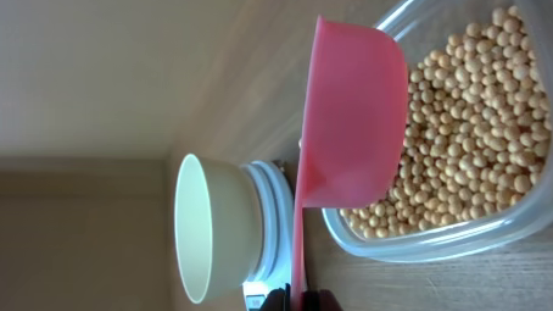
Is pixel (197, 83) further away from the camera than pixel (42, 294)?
nope
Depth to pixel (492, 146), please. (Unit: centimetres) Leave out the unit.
17.9
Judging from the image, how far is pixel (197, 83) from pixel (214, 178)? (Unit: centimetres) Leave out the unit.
47.2
